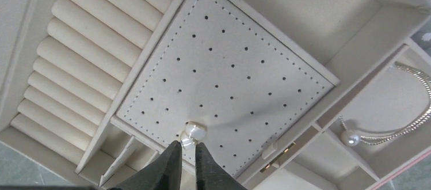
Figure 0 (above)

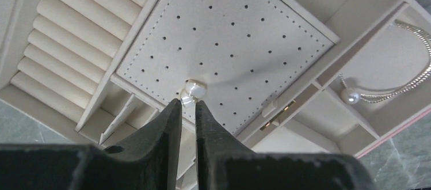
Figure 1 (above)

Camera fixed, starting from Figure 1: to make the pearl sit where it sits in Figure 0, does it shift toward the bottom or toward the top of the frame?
toward the bottom
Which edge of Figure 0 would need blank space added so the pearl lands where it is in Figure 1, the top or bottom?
bottom
